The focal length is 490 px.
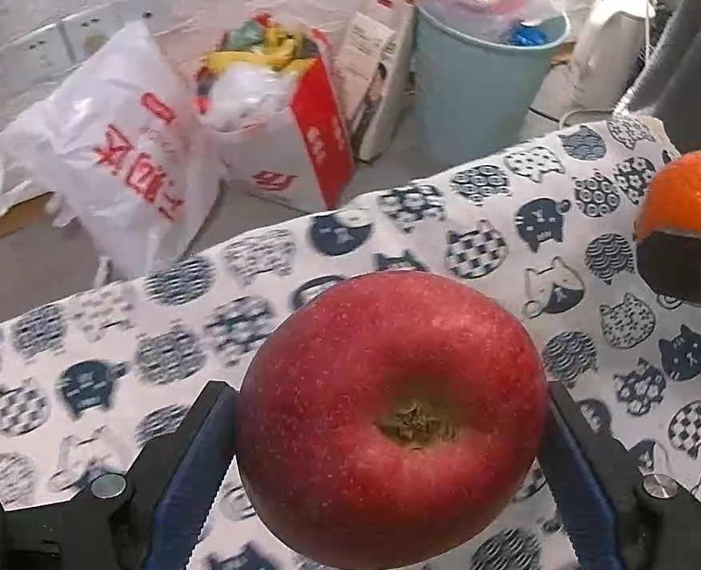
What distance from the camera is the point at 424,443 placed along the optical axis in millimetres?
86

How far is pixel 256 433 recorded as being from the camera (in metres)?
0.09

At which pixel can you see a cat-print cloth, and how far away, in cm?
[81,406], 24.9 cm

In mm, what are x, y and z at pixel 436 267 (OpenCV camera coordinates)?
(53, -11, 297)

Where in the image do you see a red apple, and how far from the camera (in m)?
(392, 418), 0.087 m

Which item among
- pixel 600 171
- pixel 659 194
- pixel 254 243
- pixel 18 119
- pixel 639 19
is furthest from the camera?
pixel 639 19

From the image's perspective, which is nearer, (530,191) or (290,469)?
(290,469)

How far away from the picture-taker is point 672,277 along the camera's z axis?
106mm

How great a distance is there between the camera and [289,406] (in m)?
0.09

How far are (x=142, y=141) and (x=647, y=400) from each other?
0.64m

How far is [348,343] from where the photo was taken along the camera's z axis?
0.298 ft

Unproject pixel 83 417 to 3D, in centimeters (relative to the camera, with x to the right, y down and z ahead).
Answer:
(-15.5, 7.8, 24.6)

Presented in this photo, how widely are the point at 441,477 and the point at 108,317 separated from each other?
0.24 metres

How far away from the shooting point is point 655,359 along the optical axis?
0.896 feet

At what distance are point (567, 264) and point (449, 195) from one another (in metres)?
0.09

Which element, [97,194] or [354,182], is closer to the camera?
[97,194]

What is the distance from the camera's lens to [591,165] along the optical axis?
0.32 metres

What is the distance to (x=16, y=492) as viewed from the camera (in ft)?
0.70
